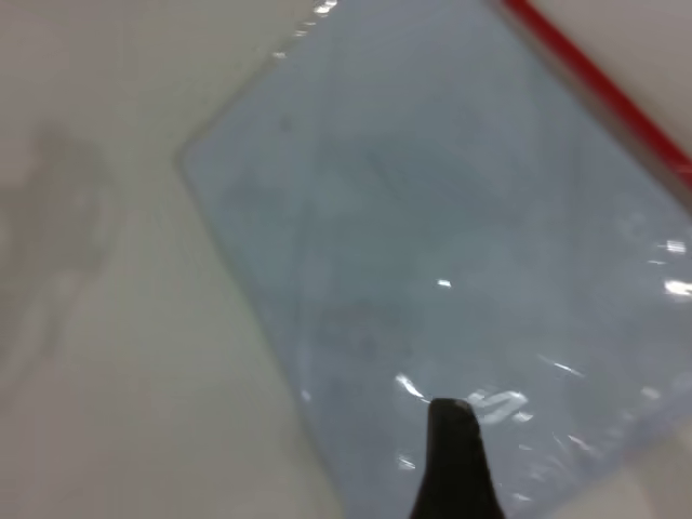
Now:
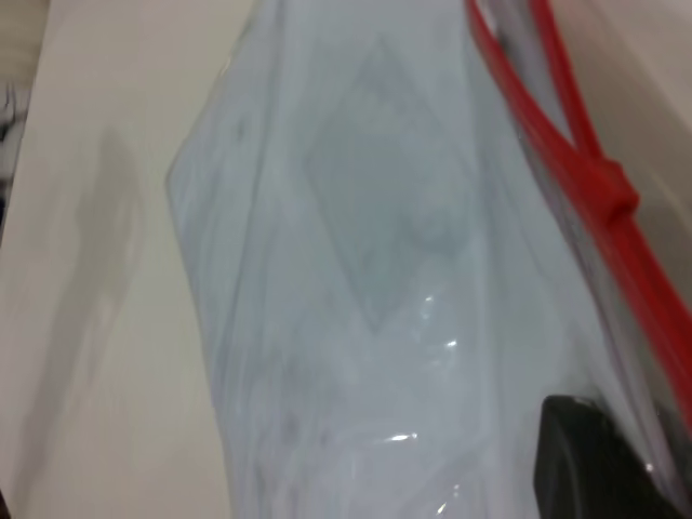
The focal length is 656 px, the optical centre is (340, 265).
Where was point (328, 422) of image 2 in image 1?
[394, 330]
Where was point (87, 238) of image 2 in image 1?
[31, 226]
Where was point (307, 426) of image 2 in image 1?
[372, 338]
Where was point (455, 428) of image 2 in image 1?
[509, 314]
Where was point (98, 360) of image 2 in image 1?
[67, 336]
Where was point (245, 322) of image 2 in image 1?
[293, 274]
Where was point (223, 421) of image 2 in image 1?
[273, 352]
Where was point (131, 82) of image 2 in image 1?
[97, 84]
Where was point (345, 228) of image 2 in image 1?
[399, 198]
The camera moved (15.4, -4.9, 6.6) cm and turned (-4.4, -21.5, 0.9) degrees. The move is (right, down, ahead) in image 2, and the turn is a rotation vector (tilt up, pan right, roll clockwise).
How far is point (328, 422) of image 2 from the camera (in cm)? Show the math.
Match in image 1: (394, 330)
Lens distortion: small
With the camera's turn undone = (394, 330) rotated by (4.4, 21.5, -0.9) degrees = (663, 280)
Parallax in x = 663 - 328 = 335 px
Pixels from centre = 663 - 340 = 323 px
Depth = (focal length * move right - pixels from centre * move ahead) / parallax = (656 * 15.4 - 323 * 6.6) / 335 = (10102.4 - 2131.8) / 335 = 7970.6 / 335 = 23.8 cm
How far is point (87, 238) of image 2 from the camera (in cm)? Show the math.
Match in image 1: (31, 226)
Lens distortion: small
With the camera's turn undone = (31, 226) rotated by (4.4, 21.5, -0.9) degrees = (295, 183)
Parallax in x = 295 - 87 = 208 px
Pixels from centre = 295 - 340 = -45 px
Depth = (focal length * move right - pixels from centre * move ahead) / parallax = (656 * 15.4 - (-45) * 6.6) / 208 = (10102.4 - (-297)) / 208 = 10399.4 / 208 = 50.0 cm
